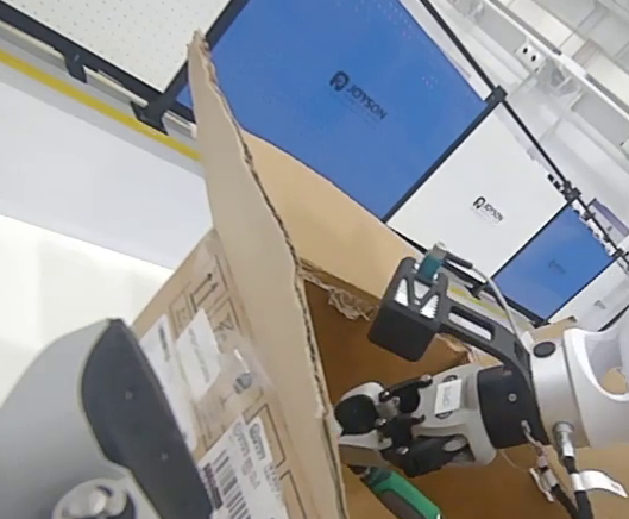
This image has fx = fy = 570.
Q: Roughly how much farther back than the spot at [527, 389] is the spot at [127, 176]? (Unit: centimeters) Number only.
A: 180
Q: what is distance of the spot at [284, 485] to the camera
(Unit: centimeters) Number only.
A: 25
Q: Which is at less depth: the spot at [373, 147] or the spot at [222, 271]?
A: spot at [222, 271]
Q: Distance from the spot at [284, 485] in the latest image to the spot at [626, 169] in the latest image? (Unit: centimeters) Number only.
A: 775
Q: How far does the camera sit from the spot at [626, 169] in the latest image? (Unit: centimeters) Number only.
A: 681
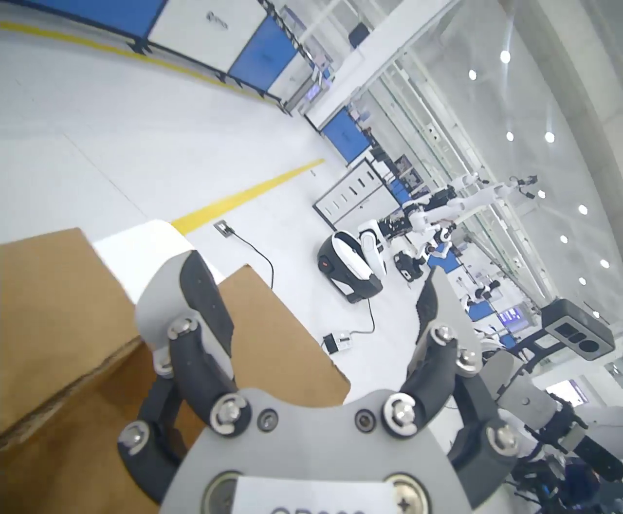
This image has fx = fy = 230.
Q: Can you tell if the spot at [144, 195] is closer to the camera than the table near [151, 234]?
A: No
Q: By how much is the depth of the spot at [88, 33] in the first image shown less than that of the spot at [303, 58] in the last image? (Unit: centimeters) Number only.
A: 194
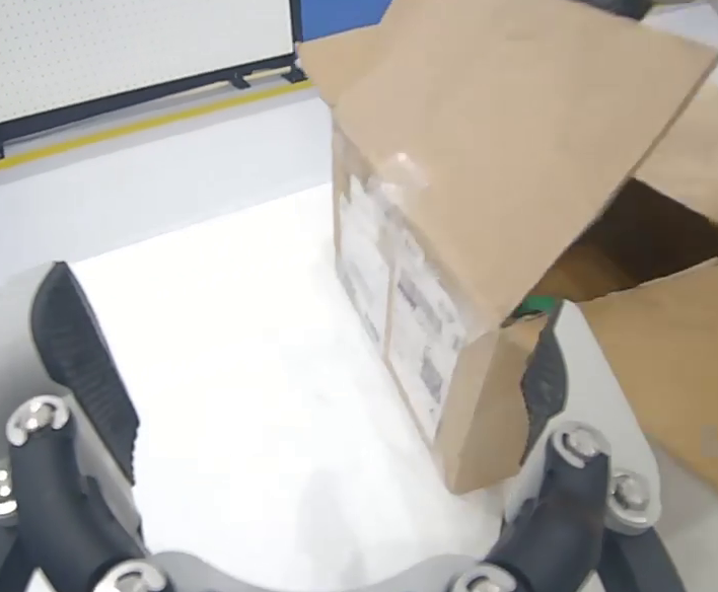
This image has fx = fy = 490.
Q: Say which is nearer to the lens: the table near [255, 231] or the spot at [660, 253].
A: spot at [660, 253]
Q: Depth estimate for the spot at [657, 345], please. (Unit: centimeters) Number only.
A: 20
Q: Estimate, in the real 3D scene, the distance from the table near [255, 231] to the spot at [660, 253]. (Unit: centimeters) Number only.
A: 37
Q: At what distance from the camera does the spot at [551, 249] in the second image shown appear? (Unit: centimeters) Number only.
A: 686
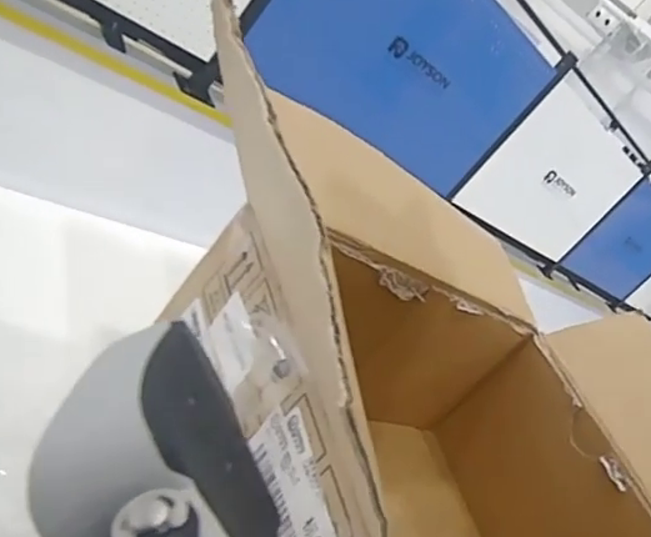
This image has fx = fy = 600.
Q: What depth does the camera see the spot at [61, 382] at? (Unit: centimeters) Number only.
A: 40
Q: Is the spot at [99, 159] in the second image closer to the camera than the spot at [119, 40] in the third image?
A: Yes
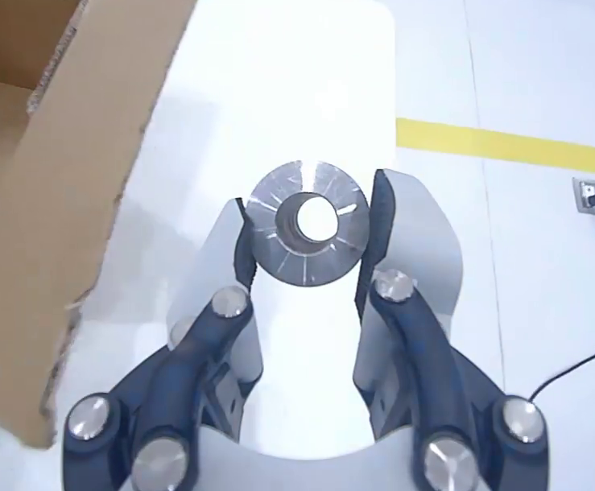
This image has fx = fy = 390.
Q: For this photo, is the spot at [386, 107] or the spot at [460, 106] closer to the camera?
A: spot at [386, 107]
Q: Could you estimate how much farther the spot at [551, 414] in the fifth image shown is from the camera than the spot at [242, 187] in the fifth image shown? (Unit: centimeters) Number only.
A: 61
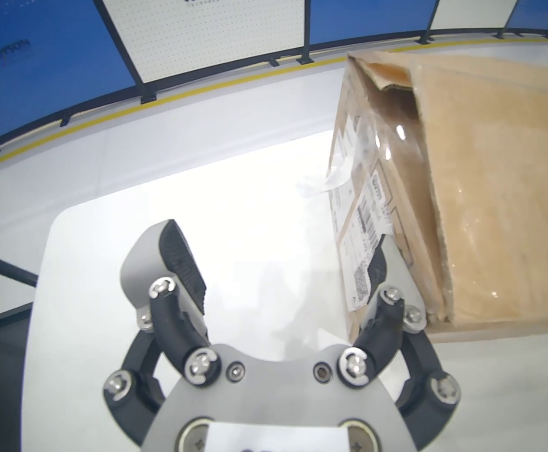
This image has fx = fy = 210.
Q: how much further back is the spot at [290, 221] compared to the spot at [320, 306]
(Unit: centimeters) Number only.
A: 6
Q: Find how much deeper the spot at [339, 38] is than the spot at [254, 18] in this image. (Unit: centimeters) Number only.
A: 33
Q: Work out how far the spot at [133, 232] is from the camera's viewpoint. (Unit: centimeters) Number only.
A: 30
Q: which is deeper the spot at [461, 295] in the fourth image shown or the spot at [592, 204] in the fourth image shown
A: spot at [592, 204] in the fourth image shown
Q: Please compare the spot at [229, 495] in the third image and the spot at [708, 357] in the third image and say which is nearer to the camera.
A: spot at [708, 357] in the third image
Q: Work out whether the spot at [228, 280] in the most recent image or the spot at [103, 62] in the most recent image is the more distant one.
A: spot at [103, 62] in the most recent image
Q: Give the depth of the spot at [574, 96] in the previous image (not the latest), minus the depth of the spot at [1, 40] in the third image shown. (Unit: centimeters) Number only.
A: -49
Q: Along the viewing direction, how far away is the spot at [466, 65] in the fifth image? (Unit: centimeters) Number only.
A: 117
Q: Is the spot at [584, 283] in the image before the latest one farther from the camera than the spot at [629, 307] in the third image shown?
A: Yes
